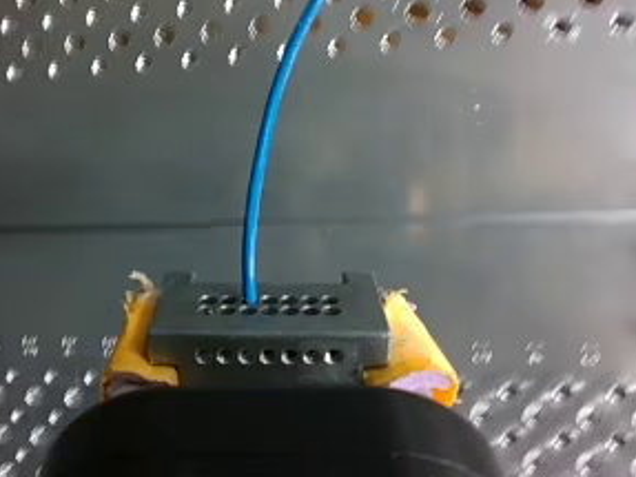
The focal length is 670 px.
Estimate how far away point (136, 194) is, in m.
0.285
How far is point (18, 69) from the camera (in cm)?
28.8
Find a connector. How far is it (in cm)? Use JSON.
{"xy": [273, 316], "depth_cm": 12.2}
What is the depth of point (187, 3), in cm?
26.7
